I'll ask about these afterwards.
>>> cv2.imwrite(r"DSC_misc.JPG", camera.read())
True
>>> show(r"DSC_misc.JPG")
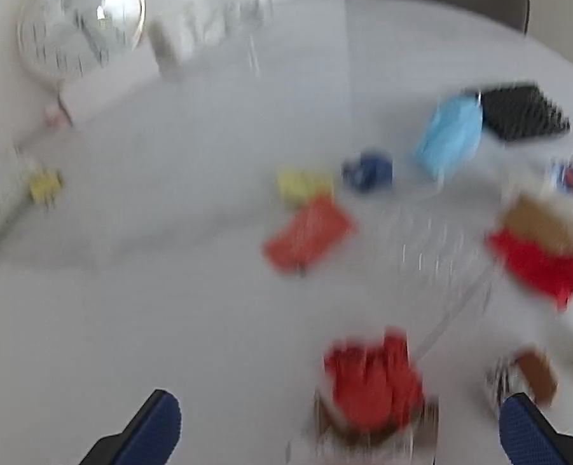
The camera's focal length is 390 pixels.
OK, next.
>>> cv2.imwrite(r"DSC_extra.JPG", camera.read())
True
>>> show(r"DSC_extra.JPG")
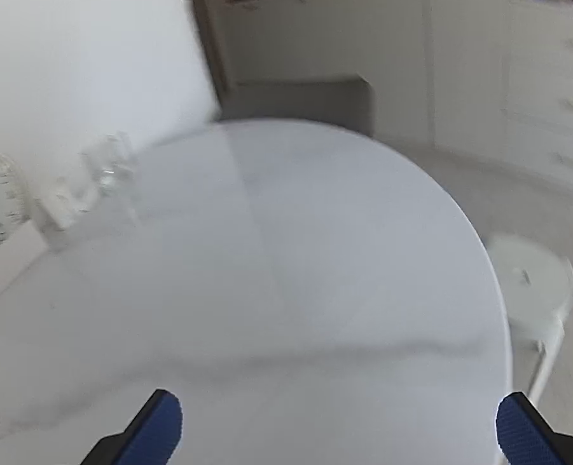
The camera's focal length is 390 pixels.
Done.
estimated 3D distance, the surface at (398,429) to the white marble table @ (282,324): 187 mm.
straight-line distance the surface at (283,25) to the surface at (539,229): 1893 mm.
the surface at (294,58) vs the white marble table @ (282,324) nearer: The white marble table @ (282,324).
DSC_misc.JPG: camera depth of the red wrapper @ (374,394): 226 mm.
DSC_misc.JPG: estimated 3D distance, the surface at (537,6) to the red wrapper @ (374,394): 2110 mm.
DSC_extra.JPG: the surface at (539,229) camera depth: 1474 mm.
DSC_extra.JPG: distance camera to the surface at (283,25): 2258 mm.
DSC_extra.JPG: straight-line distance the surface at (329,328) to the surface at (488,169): 1825 mm.
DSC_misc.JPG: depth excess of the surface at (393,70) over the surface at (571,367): 318 mm.
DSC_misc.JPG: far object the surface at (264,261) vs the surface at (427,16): The surface at (427,16).
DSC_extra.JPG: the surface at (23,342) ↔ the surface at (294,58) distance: 2296 mm.
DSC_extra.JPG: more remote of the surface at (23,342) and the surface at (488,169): The surface at (488,169).
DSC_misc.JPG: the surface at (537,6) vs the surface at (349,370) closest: The surface at (349,370).
